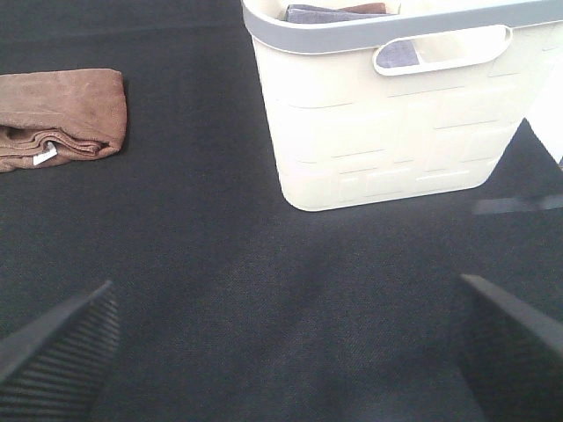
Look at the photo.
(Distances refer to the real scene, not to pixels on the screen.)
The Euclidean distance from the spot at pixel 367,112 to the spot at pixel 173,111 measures 30.1 centimeters.
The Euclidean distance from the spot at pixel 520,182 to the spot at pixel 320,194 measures 21.7 centimeters.
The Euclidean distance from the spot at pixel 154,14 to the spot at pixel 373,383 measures 62.2 centimeters.
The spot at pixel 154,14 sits 69.9 centimeters from the camera.
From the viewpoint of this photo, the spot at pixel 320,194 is 42.2 centimeters away.
